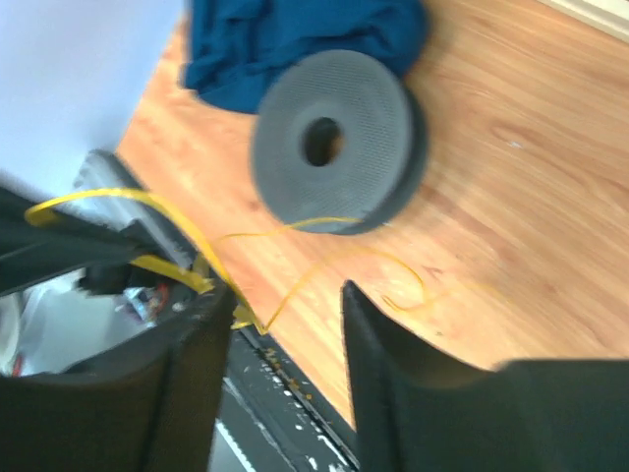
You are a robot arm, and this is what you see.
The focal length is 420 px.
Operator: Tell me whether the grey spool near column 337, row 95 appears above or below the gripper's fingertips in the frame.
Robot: The grey spool near column 337, row 95 appears above the gripper's fingertips in the frame.
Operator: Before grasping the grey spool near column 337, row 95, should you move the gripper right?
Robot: Yes
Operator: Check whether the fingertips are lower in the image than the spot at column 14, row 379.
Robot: No.
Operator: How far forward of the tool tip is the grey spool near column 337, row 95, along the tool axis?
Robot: That'd be 0.322 metres.
